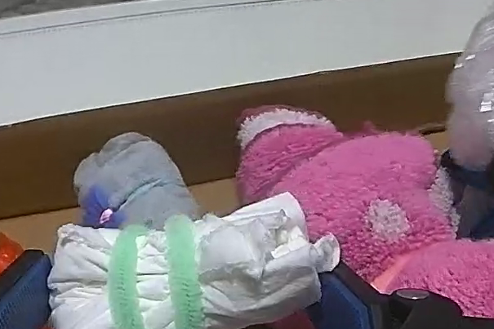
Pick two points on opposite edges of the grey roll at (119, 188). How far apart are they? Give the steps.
True size ≈ 3.6 cm
Edge pixels: (77, 202), (178, 169)
Size in pixels = sqrt((178 - 77)^2 + (202 - 169)^2) = 106 px
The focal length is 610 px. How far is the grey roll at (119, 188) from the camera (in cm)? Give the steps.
Depth = focal length * true size / size in pixels = 610 * 3.6 / 106 = 20.7 cm
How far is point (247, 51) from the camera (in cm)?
33.6
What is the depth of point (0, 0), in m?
0.957
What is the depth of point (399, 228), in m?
0.152
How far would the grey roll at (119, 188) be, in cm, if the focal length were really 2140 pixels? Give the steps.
Depth = focal length * true size / size in pixels = 2140 * 3.6 / 106 = 72.7 cm
